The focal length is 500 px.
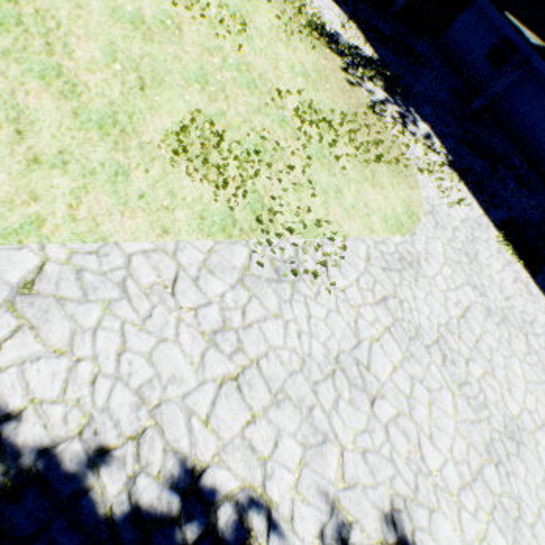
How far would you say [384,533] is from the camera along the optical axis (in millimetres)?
5218

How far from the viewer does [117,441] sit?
13.6 ft

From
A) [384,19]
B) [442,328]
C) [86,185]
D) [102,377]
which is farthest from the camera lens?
[384,19]

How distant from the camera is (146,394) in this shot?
4499mm

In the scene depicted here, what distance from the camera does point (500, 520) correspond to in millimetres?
6335

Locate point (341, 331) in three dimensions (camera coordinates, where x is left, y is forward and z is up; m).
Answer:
(-0.89, 6.51, -0.74)

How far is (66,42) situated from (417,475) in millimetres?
6950

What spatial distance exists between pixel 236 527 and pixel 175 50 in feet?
22.6

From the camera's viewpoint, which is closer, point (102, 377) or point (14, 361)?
point (14, 361)

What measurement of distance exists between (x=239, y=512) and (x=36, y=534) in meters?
1.61

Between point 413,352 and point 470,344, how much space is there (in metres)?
1.64

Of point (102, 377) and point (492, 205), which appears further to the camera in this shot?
point (492, 205)

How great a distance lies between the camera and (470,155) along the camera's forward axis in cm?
1425

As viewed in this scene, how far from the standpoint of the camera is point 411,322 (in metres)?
7.58

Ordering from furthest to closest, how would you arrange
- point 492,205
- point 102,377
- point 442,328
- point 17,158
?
1. point 492,205
2. point 442,328
3. point 17,158
4. point 102,377

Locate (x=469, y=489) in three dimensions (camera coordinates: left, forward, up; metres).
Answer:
(-2.40, 6.31, -2.61)

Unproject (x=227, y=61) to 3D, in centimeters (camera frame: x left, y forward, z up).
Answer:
(82, 875, 383)

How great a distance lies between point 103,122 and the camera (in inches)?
237

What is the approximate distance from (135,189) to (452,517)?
5183 mm

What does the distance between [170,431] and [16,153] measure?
3.16 metres

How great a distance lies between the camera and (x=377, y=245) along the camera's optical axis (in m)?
8.24

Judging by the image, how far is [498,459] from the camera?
275 inches

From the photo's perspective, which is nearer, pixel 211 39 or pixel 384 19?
pixel 211 39
